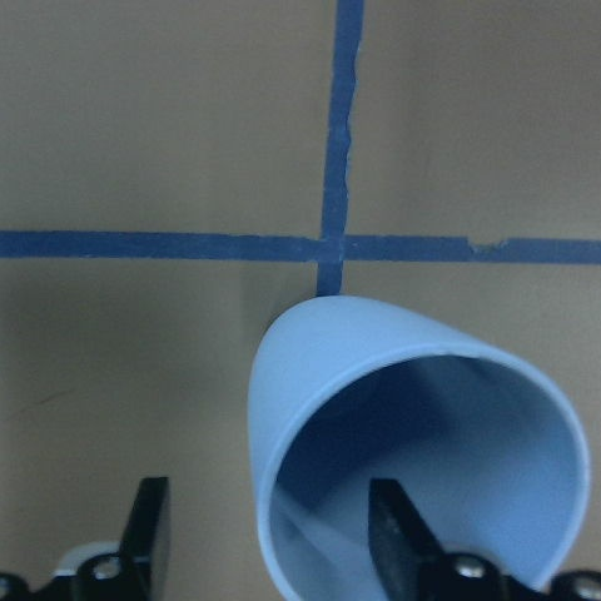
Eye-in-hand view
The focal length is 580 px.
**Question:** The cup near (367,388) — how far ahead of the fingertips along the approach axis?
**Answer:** 7.6 cm

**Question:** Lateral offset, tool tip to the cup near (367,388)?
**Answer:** 4.5 cm right

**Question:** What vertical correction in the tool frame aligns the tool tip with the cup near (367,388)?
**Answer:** 1.4 cm up

